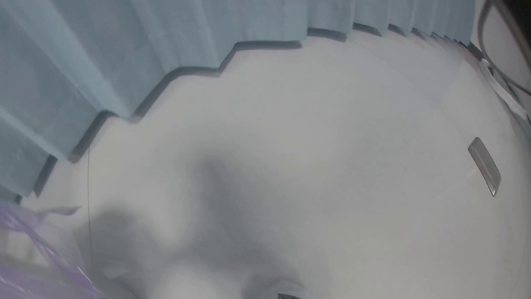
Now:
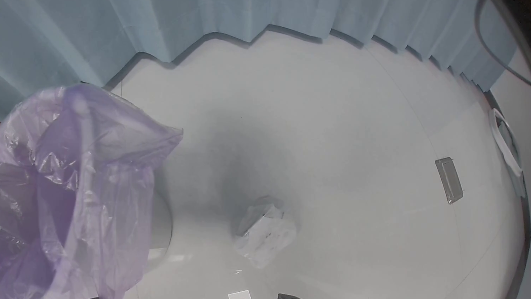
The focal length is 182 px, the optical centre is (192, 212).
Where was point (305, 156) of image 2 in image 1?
[325, 204]
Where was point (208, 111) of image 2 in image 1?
[180, 168]
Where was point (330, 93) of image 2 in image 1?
[334, 102]
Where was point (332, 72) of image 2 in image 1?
[326, 75]
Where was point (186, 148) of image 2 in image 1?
[159, 226]
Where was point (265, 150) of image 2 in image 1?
[266, 209]
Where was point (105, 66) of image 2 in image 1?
[62, 136]
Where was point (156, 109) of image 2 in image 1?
[121, 177]
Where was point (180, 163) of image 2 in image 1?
[153, 248]
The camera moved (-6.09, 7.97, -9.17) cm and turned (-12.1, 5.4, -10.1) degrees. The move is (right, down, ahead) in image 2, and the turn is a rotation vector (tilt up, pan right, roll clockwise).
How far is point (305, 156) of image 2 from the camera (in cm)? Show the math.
In image 1: (325, 204)
Lens distortion: too large to triangulate
Depth ≈ 30.3 cm
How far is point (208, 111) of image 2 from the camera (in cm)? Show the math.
In image 1: (180, 168)
Lens distortion: too large to triangulate
Depth ≈ 35.9 cm
